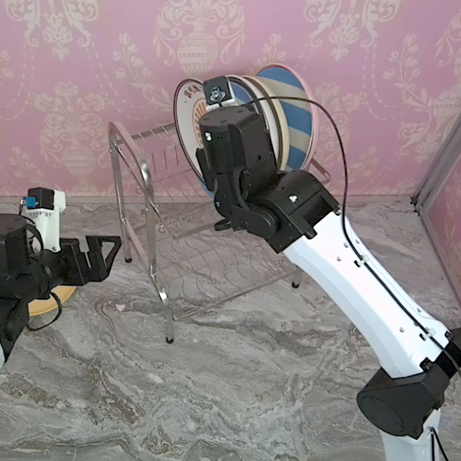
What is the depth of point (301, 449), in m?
0.849
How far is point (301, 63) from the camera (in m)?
0.981
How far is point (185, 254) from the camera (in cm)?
105.8
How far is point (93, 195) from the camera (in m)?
1.282
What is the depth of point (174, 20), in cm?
91.6
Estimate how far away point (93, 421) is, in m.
0.882
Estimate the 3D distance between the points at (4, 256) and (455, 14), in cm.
92.1
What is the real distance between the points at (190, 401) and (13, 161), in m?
0.719
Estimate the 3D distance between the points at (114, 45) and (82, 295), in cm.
52.4
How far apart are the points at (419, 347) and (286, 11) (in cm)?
68.4
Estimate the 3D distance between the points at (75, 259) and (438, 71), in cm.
84.8
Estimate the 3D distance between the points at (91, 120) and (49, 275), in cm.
53.4
